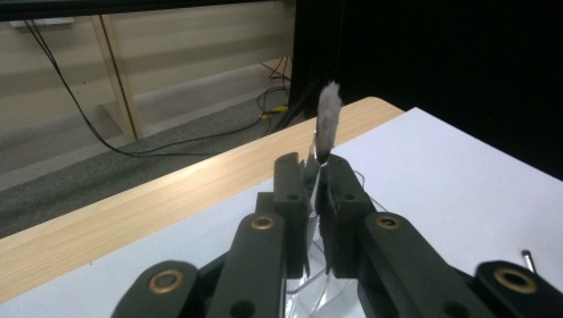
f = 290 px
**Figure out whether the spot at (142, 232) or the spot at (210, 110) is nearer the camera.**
the spot at (142, 232)

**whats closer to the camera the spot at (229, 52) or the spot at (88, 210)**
the spot at (88, 210)

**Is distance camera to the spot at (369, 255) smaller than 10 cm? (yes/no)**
yes

